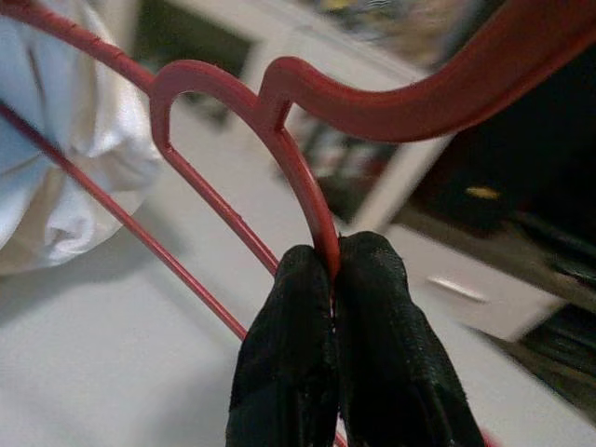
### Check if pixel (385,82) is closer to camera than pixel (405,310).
no

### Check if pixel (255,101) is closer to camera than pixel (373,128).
no

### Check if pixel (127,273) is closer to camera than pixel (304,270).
no

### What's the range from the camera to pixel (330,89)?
6.5 centimeters

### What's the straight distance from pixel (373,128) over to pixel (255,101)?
3.2 centimeters

